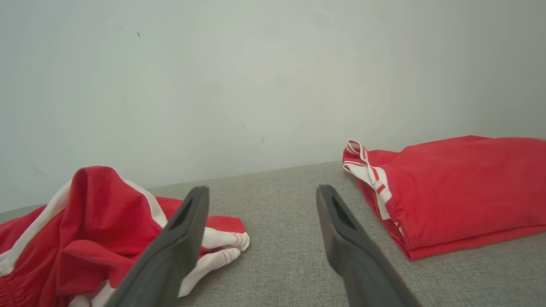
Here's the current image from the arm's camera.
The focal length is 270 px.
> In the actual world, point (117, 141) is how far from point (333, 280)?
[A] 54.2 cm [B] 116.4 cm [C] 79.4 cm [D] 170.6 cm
[A] 54.2 cm
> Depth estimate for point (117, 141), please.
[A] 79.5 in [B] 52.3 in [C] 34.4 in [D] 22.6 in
[D] 22.6 in
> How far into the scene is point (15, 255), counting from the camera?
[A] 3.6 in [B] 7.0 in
[B] 7.0 in
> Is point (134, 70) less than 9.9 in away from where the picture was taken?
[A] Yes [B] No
[B] No
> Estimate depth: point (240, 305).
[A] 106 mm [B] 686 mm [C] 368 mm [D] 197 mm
[D] 197 mm
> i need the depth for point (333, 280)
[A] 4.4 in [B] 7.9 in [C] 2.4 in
[B] 7.9 in
